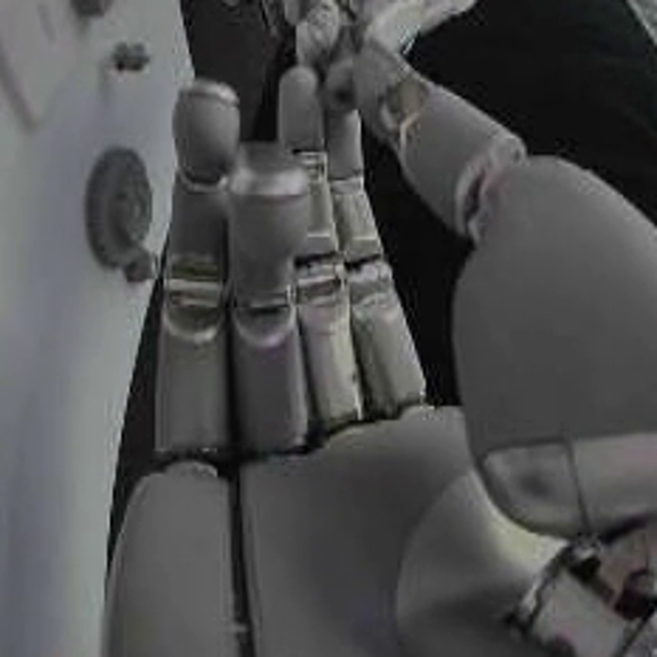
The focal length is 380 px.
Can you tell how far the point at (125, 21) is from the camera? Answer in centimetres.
I'd say 19.1 cm.

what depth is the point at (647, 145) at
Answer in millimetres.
It's about 952 mm away.

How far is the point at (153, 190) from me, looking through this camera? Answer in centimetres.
27.9 cm or so.

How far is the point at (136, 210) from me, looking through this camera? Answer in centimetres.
Close to 23.0 cm.

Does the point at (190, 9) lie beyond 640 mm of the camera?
No

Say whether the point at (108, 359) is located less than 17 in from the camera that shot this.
Yes

